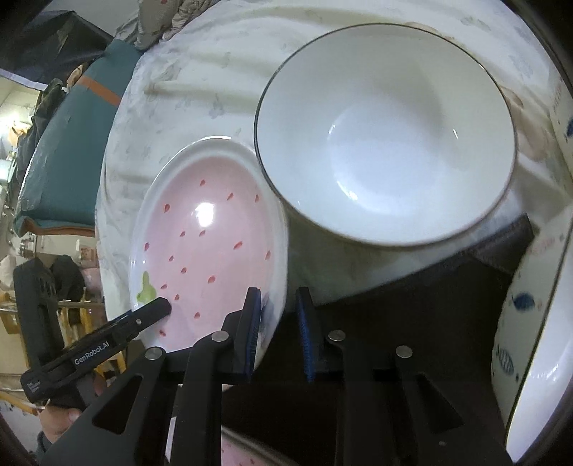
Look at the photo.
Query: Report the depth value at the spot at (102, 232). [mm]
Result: 308mm.
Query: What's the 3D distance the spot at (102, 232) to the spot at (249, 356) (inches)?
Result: 15.5in.
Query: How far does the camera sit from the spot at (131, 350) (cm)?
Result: 24.3cm.
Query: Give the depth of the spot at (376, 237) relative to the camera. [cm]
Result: 6.4cm.
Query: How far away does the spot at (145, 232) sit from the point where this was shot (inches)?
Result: 8.0in.
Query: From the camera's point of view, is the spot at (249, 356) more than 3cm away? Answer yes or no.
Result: Yes.
